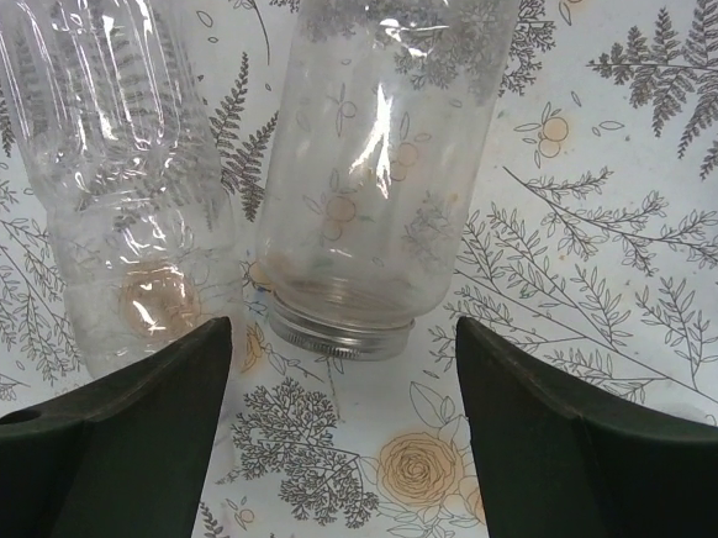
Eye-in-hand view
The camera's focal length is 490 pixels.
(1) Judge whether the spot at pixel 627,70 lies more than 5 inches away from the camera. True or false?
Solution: True.
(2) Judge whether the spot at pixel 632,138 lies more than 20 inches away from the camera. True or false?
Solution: False.
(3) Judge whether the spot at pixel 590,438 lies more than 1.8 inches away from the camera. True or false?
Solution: True.
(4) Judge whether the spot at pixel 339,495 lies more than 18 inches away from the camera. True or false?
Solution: False.
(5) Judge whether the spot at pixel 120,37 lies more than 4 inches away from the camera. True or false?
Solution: True.
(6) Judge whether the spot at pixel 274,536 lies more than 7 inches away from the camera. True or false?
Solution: True.
